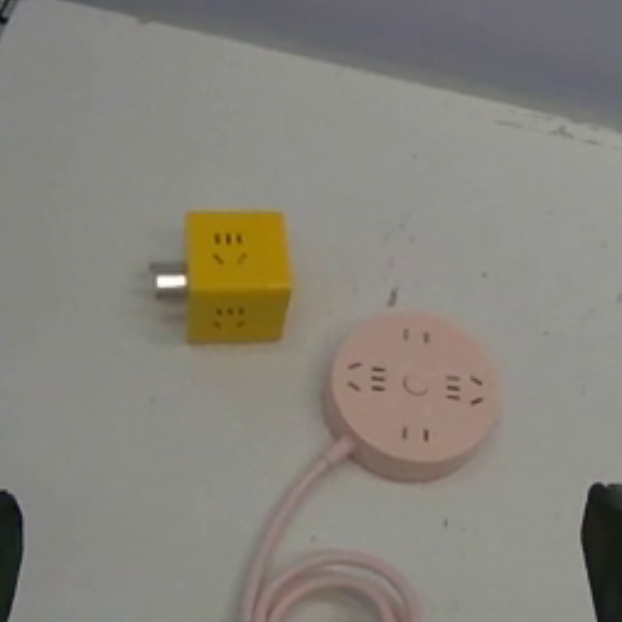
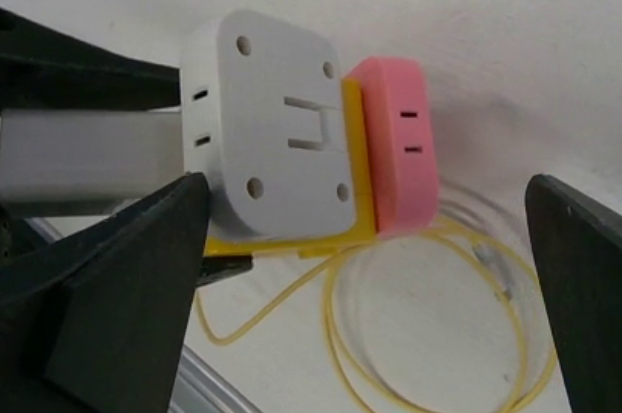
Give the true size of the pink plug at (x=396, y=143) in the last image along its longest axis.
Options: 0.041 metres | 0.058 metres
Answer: 0.058 metres
